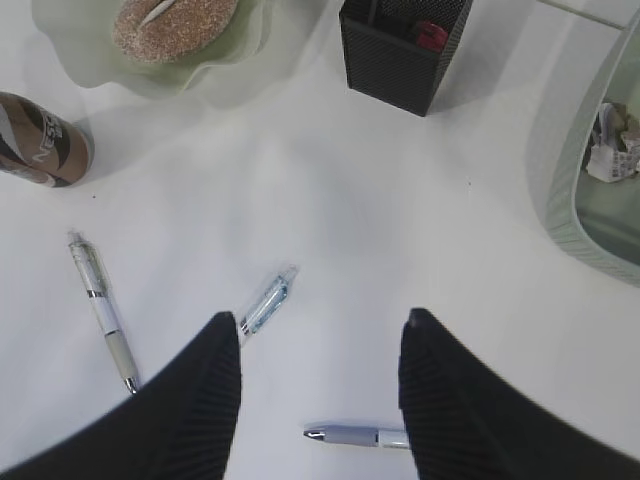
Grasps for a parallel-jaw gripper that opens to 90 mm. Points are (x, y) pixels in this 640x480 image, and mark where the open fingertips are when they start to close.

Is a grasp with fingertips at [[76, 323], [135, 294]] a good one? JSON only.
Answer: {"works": true}

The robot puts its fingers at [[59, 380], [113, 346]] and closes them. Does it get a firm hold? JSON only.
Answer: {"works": false, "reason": "finger_hits_object"}

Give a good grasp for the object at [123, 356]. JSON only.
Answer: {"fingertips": [[89, 319], [124, 301]]}

